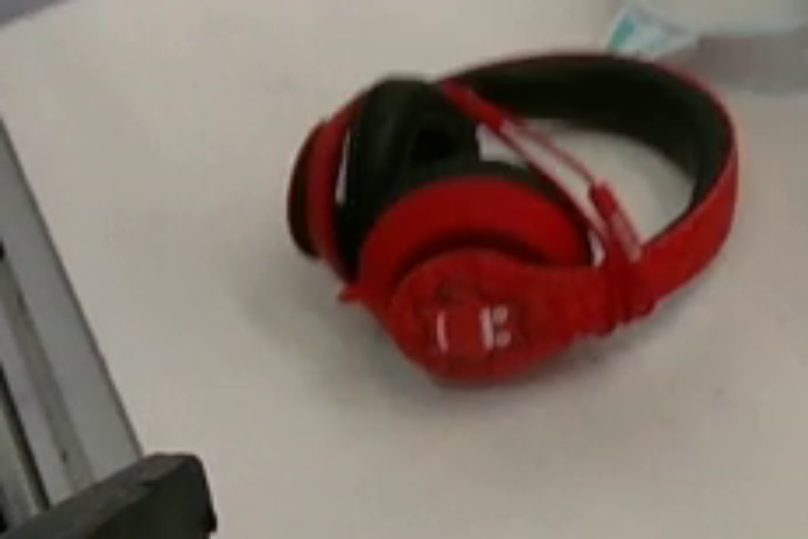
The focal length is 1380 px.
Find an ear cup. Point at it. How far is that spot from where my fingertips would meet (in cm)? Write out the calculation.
Where the fingertips would meet: pixel (527, 488), depth ≈ 14.9 cm
Ear cup: pixel (463, 208), depth ≈ 49.3 cm
Ahead = object depth - fingertip depth = 49.3 - 14.9 = 34.4 cm
Right of the fingertips ≈ -3.7 cm
Down from the fingertips ≈ -6.2 cm
Total distance = sqrt(ahead^2 + right^2 + down^2) = sqrt(34.4^2 + (-3.7)^2 + (-6.2)^2) = 35.1 cm
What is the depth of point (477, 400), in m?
0.543
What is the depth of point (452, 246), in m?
0.494
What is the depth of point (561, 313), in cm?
50.5
